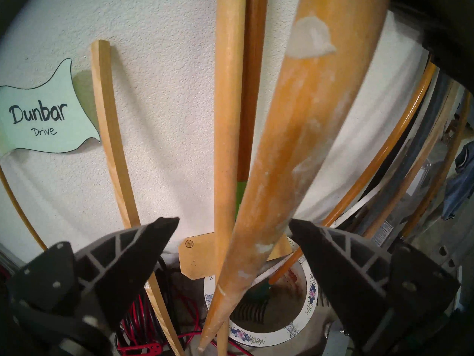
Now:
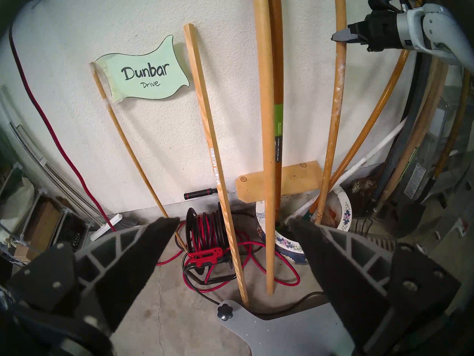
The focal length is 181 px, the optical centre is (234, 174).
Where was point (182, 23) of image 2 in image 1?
[90, 41]
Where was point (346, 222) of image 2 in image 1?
[311, 301]
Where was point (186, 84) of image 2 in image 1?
[95, 136]
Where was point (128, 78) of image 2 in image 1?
[16, 122]
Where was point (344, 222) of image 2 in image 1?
[309, 300]
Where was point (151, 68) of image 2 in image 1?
[43, 109]
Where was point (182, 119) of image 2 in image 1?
[97, 179]
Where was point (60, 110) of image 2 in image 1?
out of view
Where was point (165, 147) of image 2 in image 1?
[76, 211]
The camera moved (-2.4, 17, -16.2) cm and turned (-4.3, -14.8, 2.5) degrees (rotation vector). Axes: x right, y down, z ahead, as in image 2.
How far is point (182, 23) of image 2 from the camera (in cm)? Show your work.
In image 1: (90, 41)
Lens distortion: too large to triangulate
Depth by eye ≈ 39.2 cm
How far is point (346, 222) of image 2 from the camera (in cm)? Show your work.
In image 1: (311, 301)
Lens distortion: too large to triangulate
Depth by eye ≈ 62.1 cm
